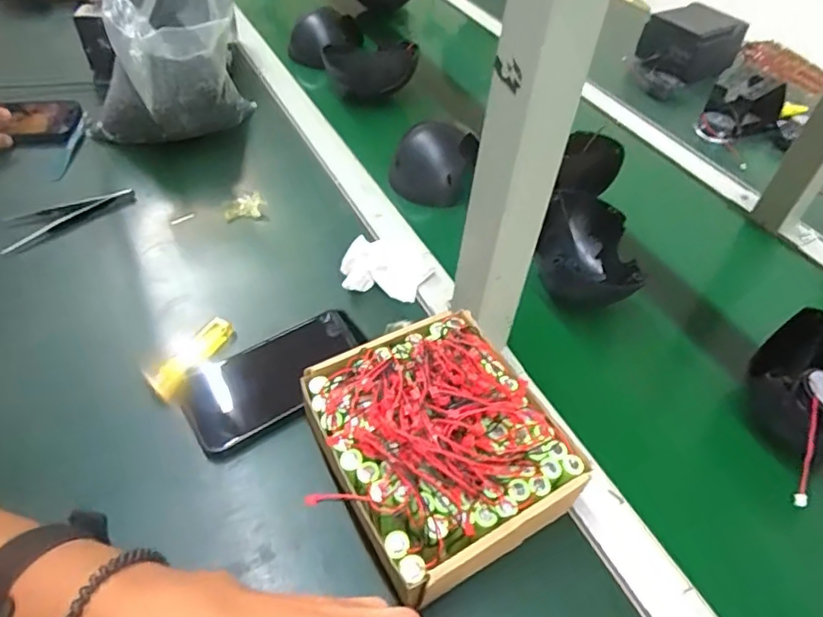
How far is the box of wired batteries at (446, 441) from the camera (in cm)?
39.0
